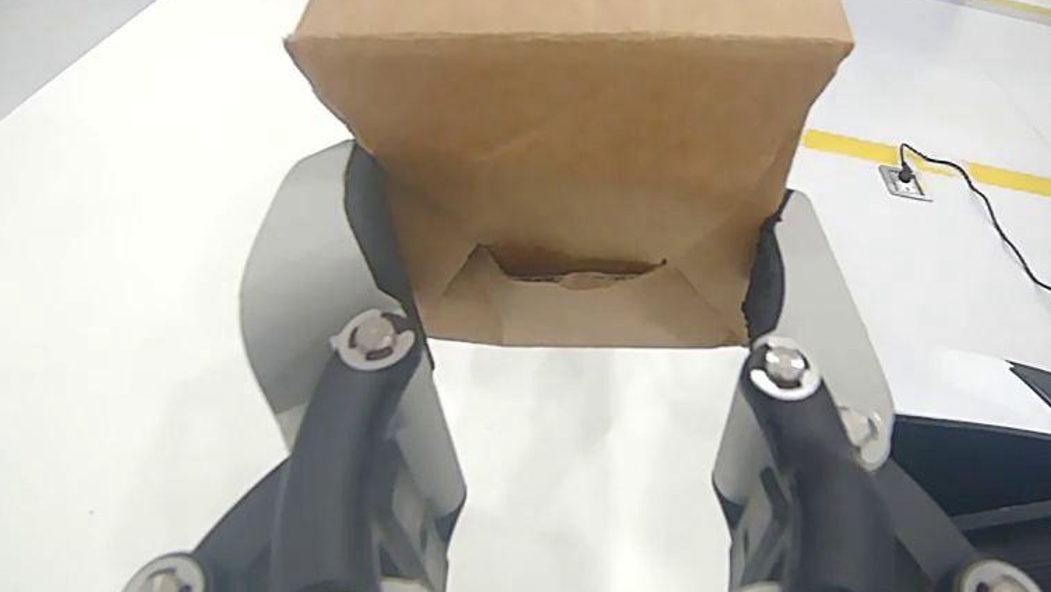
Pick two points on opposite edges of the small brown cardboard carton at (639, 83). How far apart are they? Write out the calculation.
True size ≈ 7.1 cm
Endpoints: (311, 83), (825, 83)
Size in the image = 825 - 311 = 514 px
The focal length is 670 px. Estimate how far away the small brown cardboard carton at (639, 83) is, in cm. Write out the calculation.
Distance from the camera = focal length × true size / size in the image = 670 × 7.1 / 514 = 9.3 cm
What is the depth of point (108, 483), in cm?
28.7
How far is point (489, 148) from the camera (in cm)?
10.4
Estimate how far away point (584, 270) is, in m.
0.129
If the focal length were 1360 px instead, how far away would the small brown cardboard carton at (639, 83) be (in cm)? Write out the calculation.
Distance from the camera = focal length × true size / size in the image = 1360 × 7.1 / 514 = 18.8 cm
